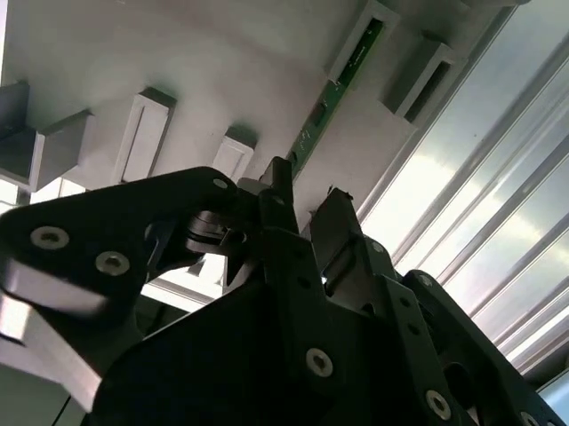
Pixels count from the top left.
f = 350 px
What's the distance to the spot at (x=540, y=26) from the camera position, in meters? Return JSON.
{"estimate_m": 0.170}
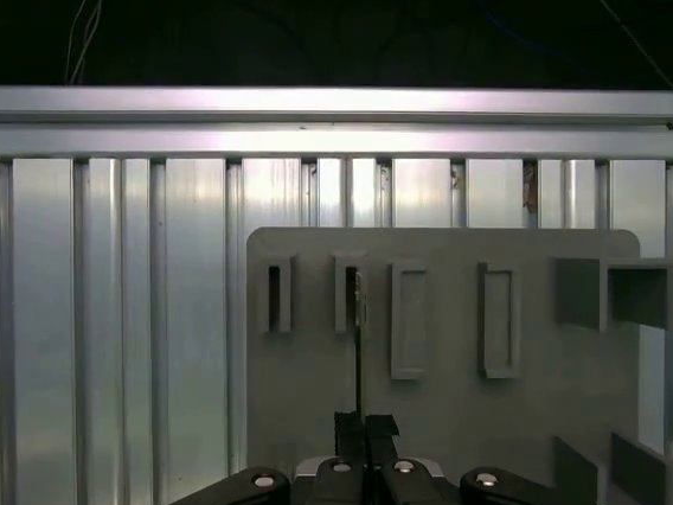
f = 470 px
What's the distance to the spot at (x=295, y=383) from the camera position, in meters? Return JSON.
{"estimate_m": 0.241}
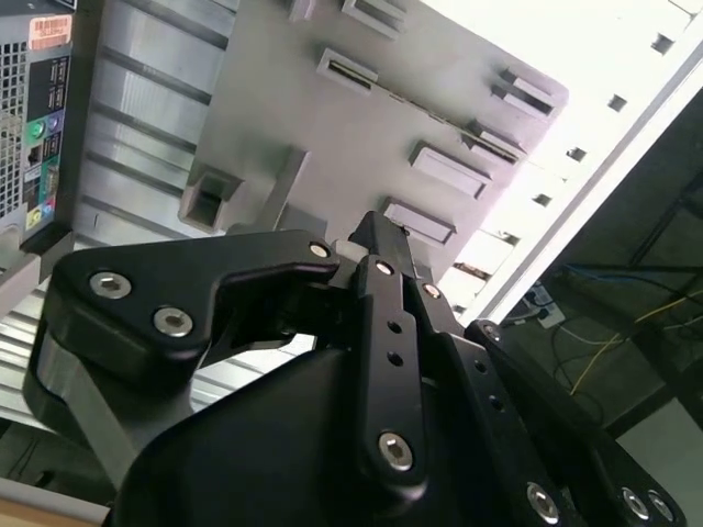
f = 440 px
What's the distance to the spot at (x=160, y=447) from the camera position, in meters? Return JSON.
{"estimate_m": 0.058}
